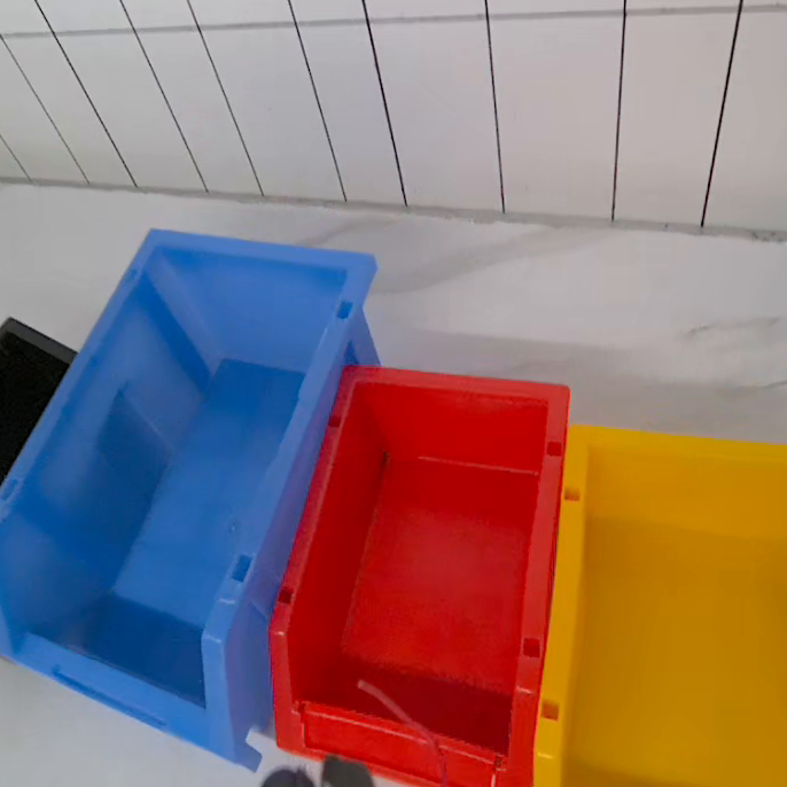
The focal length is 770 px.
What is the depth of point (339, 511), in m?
0.404
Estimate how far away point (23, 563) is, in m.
0.409
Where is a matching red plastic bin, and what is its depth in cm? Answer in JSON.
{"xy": [454, 383], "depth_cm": 39.9}
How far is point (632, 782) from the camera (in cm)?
35.1
